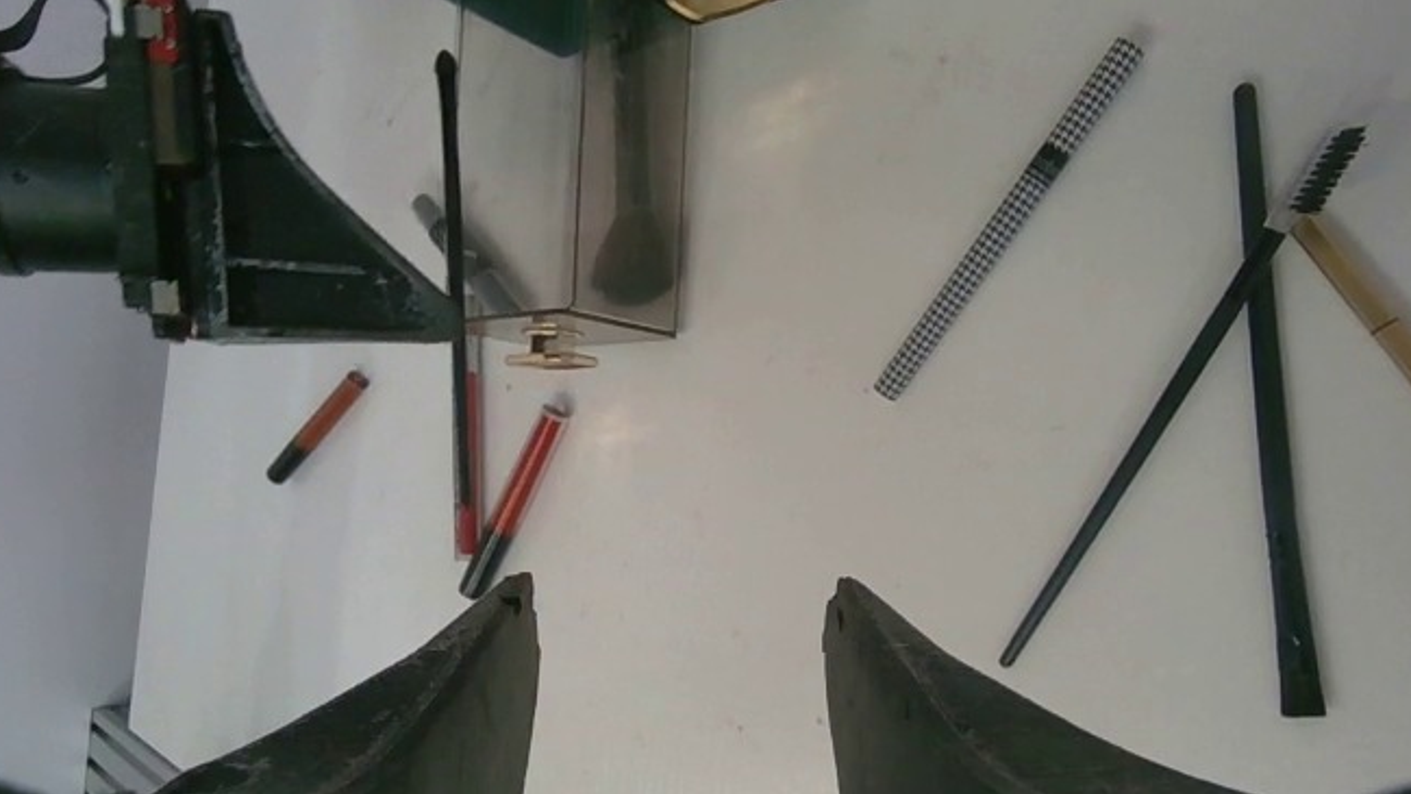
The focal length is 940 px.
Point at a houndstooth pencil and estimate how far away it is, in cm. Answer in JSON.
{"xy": [1114, 70], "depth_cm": 28.3}
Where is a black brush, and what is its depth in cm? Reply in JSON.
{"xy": [1318, 179], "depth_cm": 24.0}
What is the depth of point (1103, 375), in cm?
28.5
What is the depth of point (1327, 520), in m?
0.247
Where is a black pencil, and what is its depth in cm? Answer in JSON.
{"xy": [1301, 679], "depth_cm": 24.6}
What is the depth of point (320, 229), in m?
0.310
